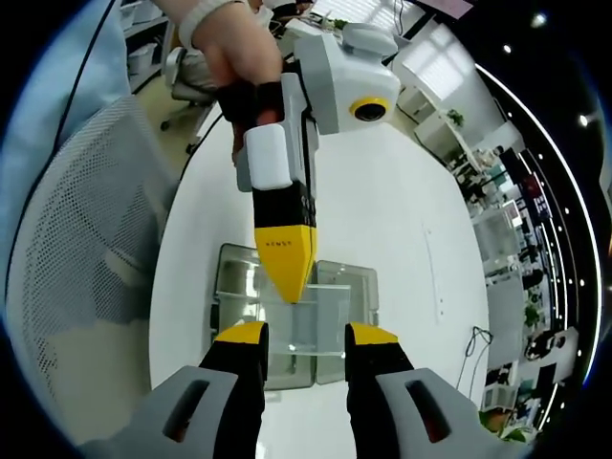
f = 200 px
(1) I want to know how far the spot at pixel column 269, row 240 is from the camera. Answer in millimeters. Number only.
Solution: 105
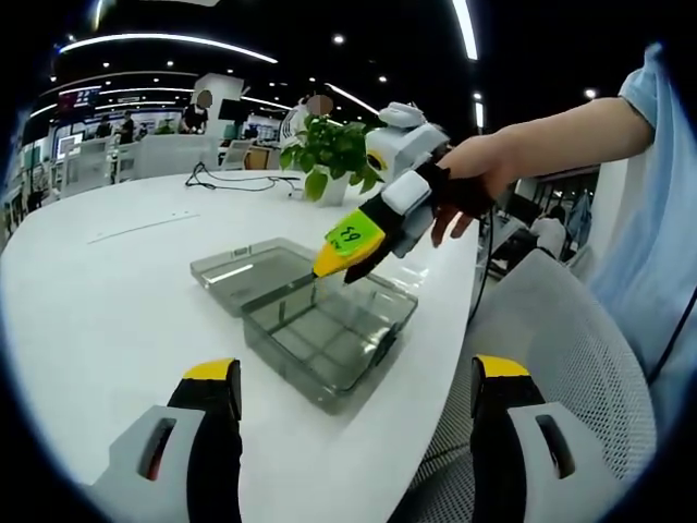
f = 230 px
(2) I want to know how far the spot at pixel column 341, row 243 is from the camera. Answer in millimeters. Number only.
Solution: 141
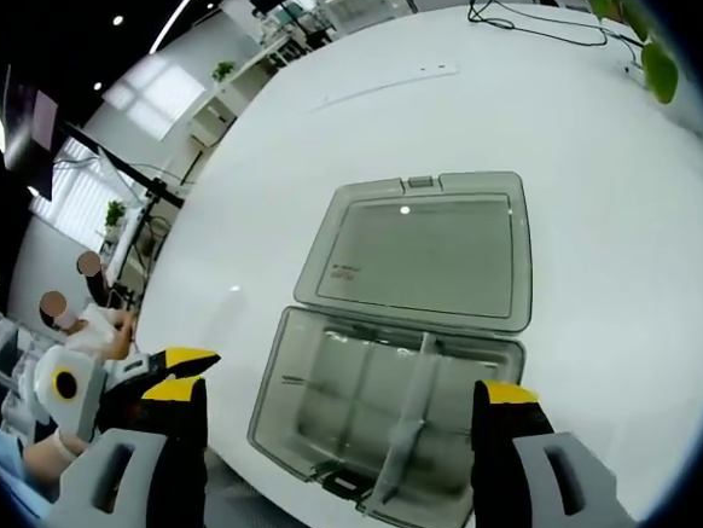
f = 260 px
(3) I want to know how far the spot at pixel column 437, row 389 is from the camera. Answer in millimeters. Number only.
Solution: 152
